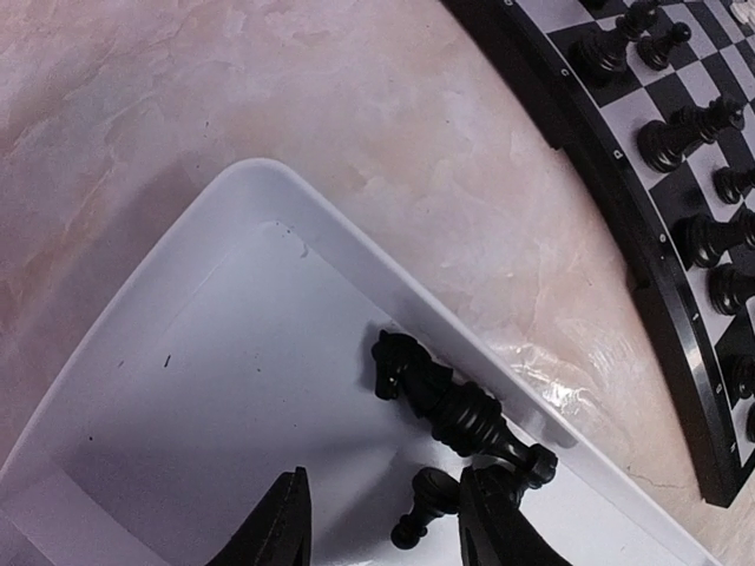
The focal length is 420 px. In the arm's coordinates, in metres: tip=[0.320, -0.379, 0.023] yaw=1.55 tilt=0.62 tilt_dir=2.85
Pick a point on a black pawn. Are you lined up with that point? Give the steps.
Black pawn: at (437, 489)
Going straight down, the gripper lands at: (376, 476)
Offset right in the image ~ 0.014 m
Offset up in the image ~ -0.003 m
Image right, in the arm's axes = (cos(yaw), sin(yaw)) = (cos(1.55), sin(1.55)) = (0.021, 1.000)
Image up, in the arm's axes = (-sin(yaw), cos(yaw)) = (-1.000, 0.021)
Move = offset right * image right + offset up * image up = 0.014 * (0.021, 1.000) + (-0.003) * (-1.000, 0.021) = (0.003, 0.014) m
Goal = tip + move = (0.320, -0.379) + (0.003, 0.014) = (0.323, -0.365) m
Length of the move = sqrt(0.003**2 + 0.014**2) = 0.014 m
Lined up (within 0.02 m)? 0.014 < 0.02, so yes
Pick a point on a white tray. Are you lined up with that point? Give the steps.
White tray: at (221, 376)
Going straight down, the gripper lands at: (376, 476)
Offset right in the image ~ -0.041 m
Offset up in the image ~ 0.029 m
Image right, in the arm's axes = (cos(yaw), sin(yaw)) = (cos(1.55), sin(1.55)) = (0.021, 1.000)
Image up, in the arm's axes = (-sin(yaw), cos(yaw)) = (-1.000, 0.021)
Move = offset right * image right + offset up * image up = -0.041 * (0.021, 1.000) + 0.029 * (-1.000, 0.021) = (-0.030, -0.040) m
Goal = tip + move = (0.320, -0.379) + (-0.030, -0.040) = (0.290, -0.419) m
Length of the move = sqrt((-0.030)**2 + (-0.040)**2) = 0.050 m
Lined up (within 0.02 m)? 0.050 >= 0.02, so no
